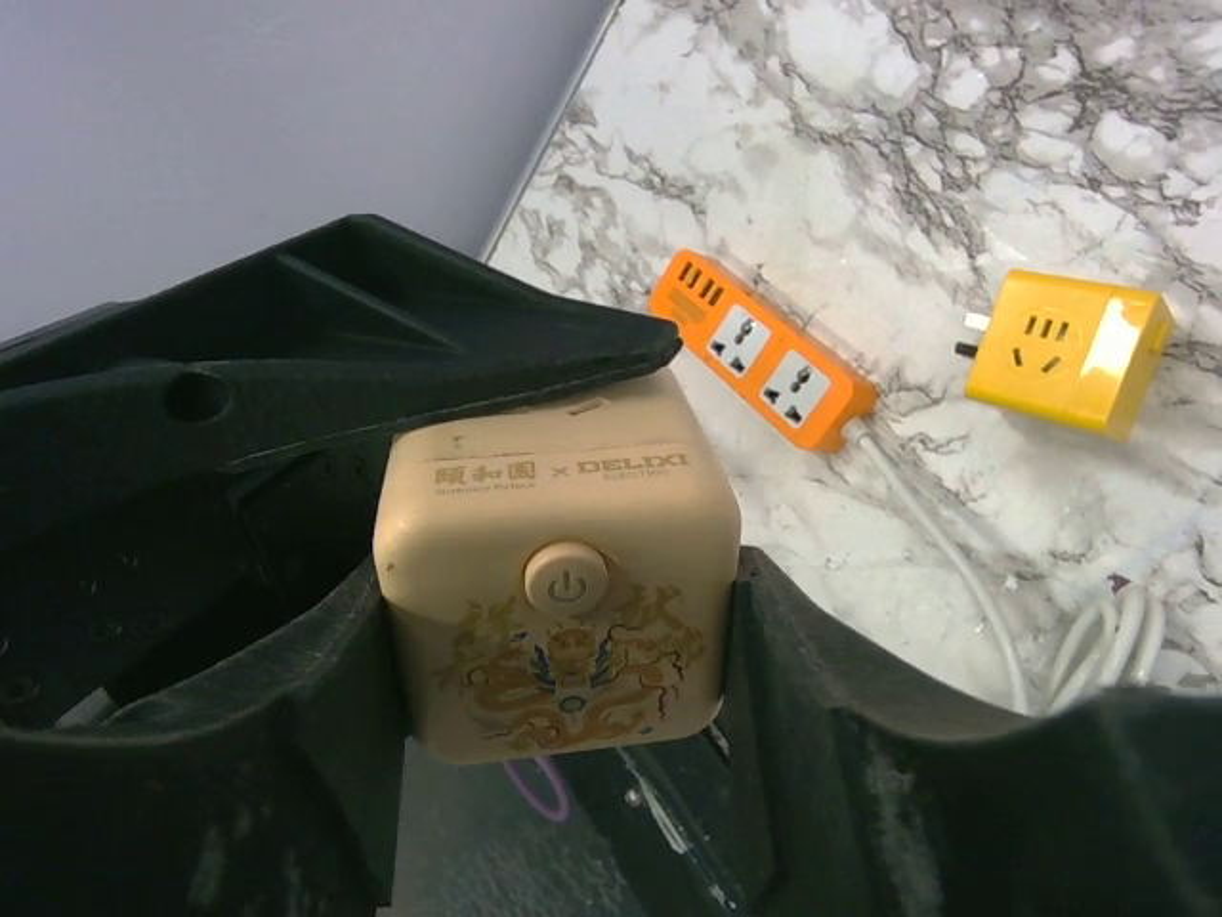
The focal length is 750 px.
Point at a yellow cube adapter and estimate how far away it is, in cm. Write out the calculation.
Location: (1072, 348)
Opposite edges: (1046, 417), (1085, 281)
Span in the image = sqrt((1085 - 1046)^2 + (417 - 281)^2) = 141 px
Physical span: about 5.8 cm
Distance from the camera = focal length * physical span / span in the image = 750 * 5.8 / 141 = 30.9 cm
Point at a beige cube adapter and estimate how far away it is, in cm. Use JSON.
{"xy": [558, 539], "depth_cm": 10.6}
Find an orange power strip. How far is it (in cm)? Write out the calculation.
Location: (808, 392)
Opposite edges: (732, 384), (785, 317)
Span in the image = sqrt((785 - 732)^2 + (384 - 317)^2) = 85 px
Physical span: about 5.0 cm
Distance from the camera = focal length * physical span / span in the image = 750 * 5.0 / 85 = 44.1 cm
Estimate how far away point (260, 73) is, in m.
0.530
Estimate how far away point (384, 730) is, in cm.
9.2
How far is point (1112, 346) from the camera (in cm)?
29.8
